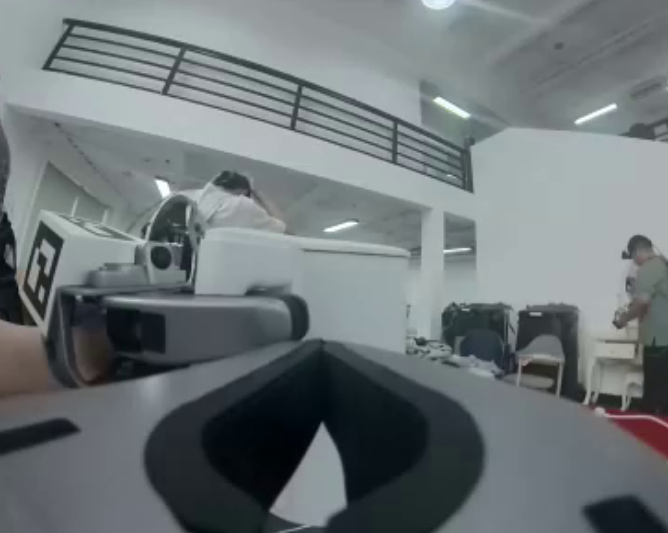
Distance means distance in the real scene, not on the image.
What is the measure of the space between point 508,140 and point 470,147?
81.6 cm

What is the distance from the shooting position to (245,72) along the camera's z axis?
8.599 ft

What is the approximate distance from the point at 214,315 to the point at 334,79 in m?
3.94

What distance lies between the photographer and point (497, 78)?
4230 millimetres

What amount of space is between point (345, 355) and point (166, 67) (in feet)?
11.37

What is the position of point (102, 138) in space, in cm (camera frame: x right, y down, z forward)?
(-276.0, -136.8, 248.3)

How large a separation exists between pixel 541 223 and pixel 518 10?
11.758 ft

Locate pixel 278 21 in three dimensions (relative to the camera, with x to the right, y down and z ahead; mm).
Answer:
(-770, -3208, 2757)

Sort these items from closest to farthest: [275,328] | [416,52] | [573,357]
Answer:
[275,328], [573,357], [416,52]

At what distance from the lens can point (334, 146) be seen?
10.096ft

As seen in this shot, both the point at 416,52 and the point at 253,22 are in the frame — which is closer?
the point at 253,22

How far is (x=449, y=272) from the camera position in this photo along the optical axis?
17.048 ft

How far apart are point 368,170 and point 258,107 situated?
154.6 centimetres

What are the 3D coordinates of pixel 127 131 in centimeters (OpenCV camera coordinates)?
(-201.9, -121.5, 211.6)

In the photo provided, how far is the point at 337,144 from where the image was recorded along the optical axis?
3144mm

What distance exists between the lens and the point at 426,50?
12.217 feet

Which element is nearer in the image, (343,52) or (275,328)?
(275,328)

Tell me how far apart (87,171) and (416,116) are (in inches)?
201.34

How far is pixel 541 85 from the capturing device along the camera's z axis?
13.769ft

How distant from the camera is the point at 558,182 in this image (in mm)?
2902

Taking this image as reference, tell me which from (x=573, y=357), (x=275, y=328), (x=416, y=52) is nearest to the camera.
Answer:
(x=275, y=328)

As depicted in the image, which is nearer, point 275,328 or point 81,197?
point 275,328

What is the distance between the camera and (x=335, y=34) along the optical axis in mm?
3169
